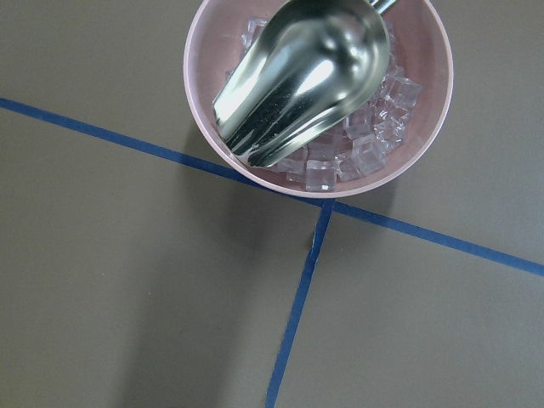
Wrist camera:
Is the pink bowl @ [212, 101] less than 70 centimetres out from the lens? Yes.
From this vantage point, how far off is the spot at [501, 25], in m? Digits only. 0.404
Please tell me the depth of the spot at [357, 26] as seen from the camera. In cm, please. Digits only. 29.6
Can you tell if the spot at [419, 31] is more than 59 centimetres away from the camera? No.
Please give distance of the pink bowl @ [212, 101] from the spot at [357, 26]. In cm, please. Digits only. 12.5
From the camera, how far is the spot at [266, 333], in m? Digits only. 0.358
